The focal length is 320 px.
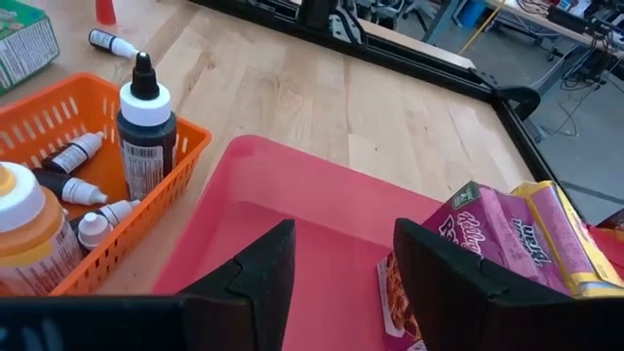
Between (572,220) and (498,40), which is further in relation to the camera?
(498,40)

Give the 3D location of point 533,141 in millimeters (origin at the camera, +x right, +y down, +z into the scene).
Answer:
(355, -57, 504)

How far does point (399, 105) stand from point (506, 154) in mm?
186

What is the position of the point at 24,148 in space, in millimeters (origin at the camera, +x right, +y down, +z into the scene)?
(-199, -19, 214)

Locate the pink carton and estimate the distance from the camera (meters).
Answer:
[507, 239], 0.167 meters

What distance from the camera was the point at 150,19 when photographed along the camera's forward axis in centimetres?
41.9

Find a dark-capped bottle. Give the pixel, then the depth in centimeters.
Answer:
(146, 132), 19.0 centimeters

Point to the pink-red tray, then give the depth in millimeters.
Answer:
[292,204], 279 millimeters

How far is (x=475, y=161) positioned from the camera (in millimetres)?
444

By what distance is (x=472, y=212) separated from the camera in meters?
0.183

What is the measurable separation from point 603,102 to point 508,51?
1364 mm

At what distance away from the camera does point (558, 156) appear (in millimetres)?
2561

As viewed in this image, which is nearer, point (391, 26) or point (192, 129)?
point (192, 129)

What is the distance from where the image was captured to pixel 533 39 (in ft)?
15.045

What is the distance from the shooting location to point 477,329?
0.200ft

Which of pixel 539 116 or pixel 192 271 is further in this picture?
pixel 539 116

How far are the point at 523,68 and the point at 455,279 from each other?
4318mm

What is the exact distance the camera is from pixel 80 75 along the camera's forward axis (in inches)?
9.18

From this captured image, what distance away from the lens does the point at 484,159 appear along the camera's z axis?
456 millimetres

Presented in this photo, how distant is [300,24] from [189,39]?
0.184 meters
